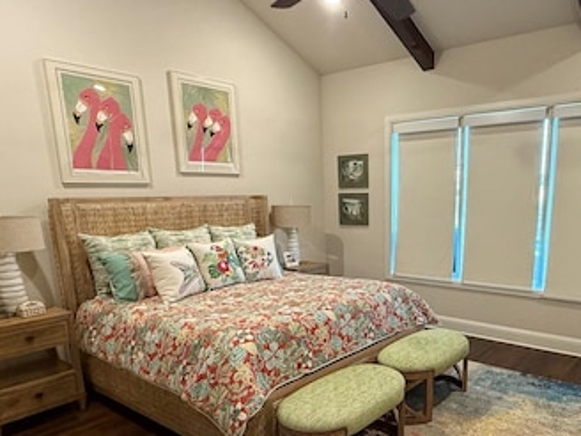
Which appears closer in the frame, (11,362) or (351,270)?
(11,362)

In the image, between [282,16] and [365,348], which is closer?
[365,348]

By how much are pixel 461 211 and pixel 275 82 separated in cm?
220

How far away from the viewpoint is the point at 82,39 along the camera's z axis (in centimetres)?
373

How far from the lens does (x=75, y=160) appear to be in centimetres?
364

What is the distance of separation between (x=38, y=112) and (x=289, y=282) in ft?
6.37

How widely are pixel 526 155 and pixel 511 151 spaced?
0.15m

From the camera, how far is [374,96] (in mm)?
4822

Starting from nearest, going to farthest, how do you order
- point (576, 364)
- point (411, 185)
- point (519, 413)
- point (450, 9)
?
1. point (519, 413)
2. point (576, 364)
3. point (450, 9)
4. point (411, 185)

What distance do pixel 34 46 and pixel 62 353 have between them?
2.00m

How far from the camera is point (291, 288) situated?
10.9ft

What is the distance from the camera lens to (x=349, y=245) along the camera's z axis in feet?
17.0

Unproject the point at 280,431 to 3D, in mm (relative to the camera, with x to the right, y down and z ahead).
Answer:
(-38, 1022, 2127)

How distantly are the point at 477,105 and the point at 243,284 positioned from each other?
8.29 ft

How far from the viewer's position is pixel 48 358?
3412mm

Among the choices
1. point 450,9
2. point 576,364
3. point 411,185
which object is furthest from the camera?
point 411,185

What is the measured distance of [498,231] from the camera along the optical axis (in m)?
3.91

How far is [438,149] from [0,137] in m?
3.29

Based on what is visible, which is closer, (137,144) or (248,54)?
(137,144)

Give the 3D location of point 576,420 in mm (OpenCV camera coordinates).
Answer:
(1725, 1217, 2367)

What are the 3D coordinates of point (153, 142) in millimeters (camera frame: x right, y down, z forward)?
(-1003, -541, 4037)

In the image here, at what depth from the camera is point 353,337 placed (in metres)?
2.70

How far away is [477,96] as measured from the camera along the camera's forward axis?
13.2 ft
